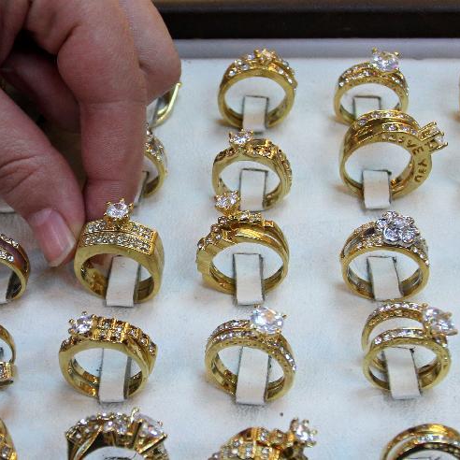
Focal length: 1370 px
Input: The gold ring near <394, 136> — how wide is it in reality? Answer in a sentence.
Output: The gold ring near <394, 136> measures 0.021 metres across.
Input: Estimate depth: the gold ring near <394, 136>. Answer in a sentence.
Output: In this image, the depth of the gold ring near <394, 136> is roughly 0.338 metres.
